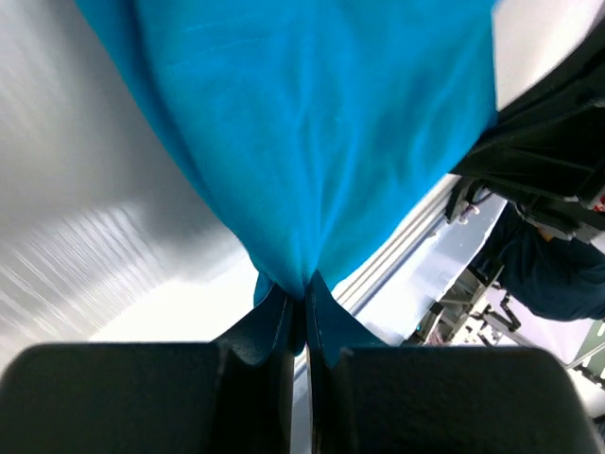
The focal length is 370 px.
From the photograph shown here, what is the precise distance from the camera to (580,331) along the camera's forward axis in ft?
11.478

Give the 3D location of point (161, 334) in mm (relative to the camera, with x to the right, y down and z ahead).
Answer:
(-66, 47, 170)

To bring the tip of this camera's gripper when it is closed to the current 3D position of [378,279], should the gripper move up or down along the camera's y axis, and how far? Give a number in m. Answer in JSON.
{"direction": "down", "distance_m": 0.032}

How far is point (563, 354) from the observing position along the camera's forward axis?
353.3 cm

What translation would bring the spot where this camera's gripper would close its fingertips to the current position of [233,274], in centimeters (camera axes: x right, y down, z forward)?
(-3.5, 0.4, 3.8)

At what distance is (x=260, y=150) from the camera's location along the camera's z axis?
4.56 inches

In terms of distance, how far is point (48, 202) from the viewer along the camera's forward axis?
101mm

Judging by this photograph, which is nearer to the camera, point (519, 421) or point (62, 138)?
point (519, 421)

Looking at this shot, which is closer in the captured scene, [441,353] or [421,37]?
[441,353]

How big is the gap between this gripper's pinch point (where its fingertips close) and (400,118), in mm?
83

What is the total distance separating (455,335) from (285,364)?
3.986 meters

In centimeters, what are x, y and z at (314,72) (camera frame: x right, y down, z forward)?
(0.3, -5.4, 12.5)

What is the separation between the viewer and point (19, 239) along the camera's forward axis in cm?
10.1

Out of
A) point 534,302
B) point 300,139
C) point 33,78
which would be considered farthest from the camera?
point 534,302

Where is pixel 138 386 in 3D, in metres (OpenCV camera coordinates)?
(-0.014, 0.013, 0.032)

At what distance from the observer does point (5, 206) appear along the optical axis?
0.308 feet

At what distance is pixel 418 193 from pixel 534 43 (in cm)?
28.3

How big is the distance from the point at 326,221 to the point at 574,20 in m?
0.482

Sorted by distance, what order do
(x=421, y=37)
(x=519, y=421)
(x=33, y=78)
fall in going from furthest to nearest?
(x=421, y=37), (x=33, y=78), (x=519, y=421)

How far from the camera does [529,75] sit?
0.413m

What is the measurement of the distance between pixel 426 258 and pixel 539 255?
1542 mm

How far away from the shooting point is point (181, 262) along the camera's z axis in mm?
154

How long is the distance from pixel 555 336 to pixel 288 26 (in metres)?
4.087

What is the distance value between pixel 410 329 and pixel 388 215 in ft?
2.279

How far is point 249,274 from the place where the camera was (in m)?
0.199

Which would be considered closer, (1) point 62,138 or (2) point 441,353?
(2) point 441,353

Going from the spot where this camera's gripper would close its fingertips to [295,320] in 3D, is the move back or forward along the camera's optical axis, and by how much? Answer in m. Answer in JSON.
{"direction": "back", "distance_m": 0.036}
